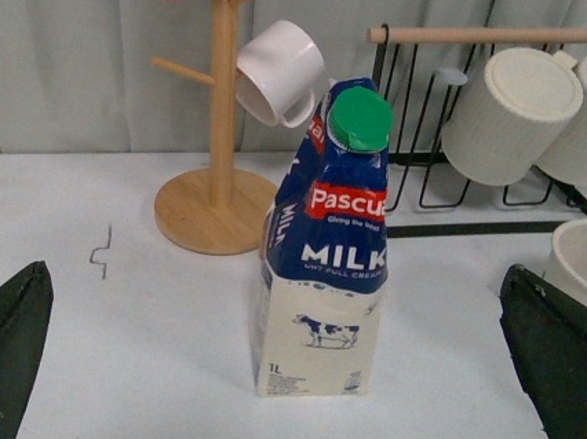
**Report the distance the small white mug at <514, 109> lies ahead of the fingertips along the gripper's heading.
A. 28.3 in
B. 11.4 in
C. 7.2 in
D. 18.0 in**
B.

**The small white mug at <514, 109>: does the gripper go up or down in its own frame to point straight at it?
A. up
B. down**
B.

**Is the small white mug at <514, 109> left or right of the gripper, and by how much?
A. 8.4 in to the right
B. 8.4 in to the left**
A.

